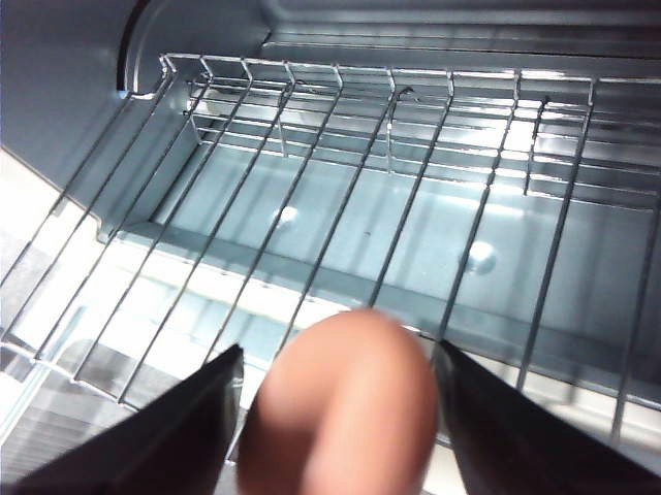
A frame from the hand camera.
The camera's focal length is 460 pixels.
- How far is the rack near (413,155) located from point (513,192) in cm? Reply in plain English.
- A string stretched from the rack near (413,155) to point (513,192) would measure 5.4 centimeters.
- How far is point (34,33) located from the egg near (345,406) in cm? Reply in plain English.
- A string stretched from point (34,33) to the egg near (345,406) would measure 20.5 centimeters.
- How far is point (589,241) located from point (262,157) in cm? Reply in plain English.
- A string stretched from point (589,241) to point (262,157) would measure 17.4 centimeters.
